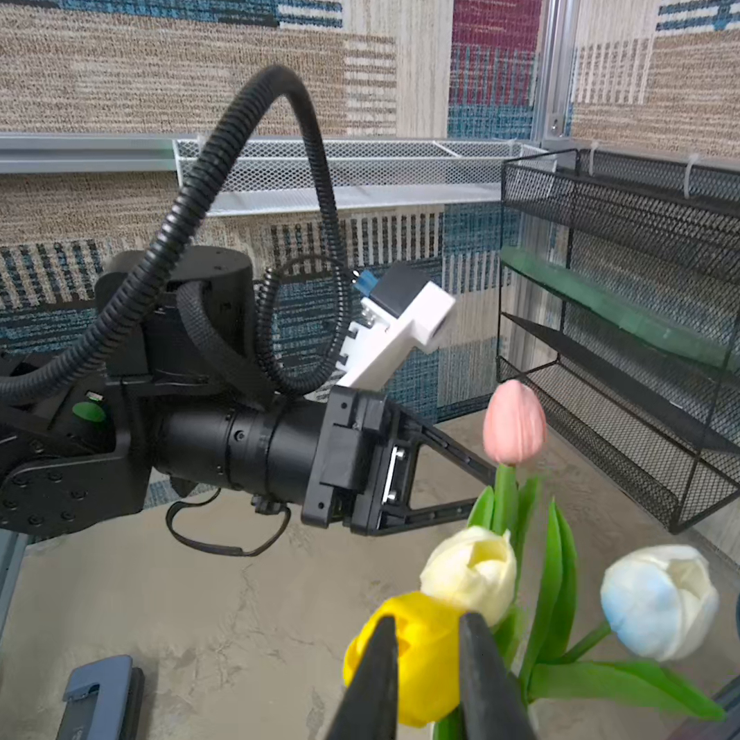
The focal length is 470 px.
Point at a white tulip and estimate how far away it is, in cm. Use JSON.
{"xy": [657, 591], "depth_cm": 16.0}
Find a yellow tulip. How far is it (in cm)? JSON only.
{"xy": [426, 620], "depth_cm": 13.6}
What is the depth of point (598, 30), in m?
0.592
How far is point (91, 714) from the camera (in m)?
0.387
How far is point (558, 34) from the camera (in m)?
0.628
